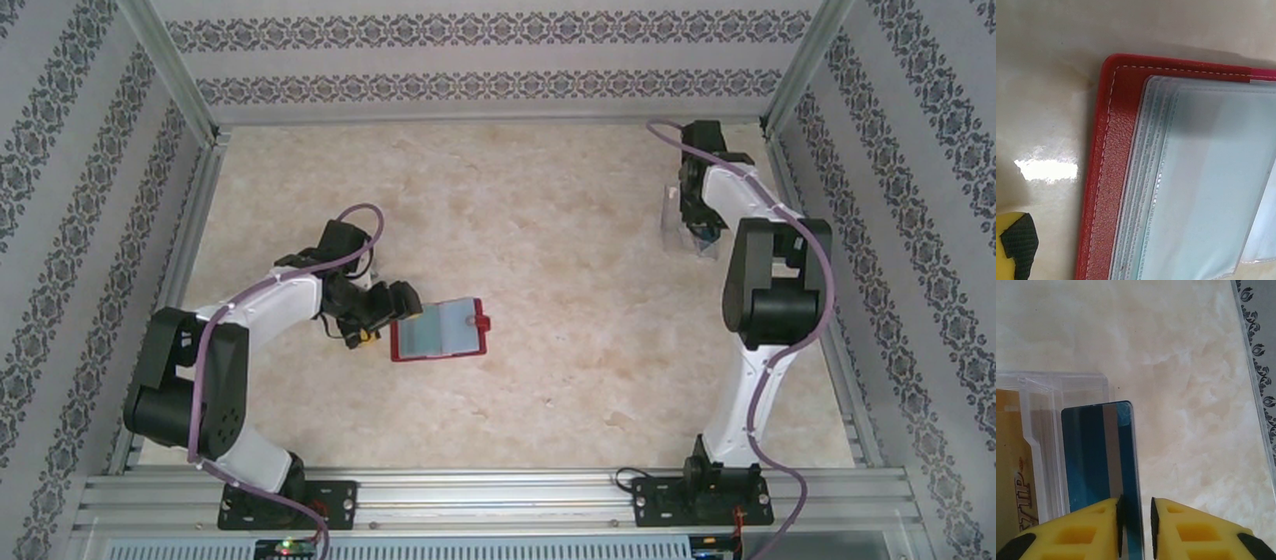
How much left-right adjustment before the fingers are lined up with the red wallet at (1104, 160)?

left: 17 mm

How far should the end effector advance along its axis to be level with the red wallet at (1104, 160)?

approx. 15 mm

To point directly at the red wallet at (1104, 160), which way does the arm need to shift in the wrist camera view, upward or downward?

up

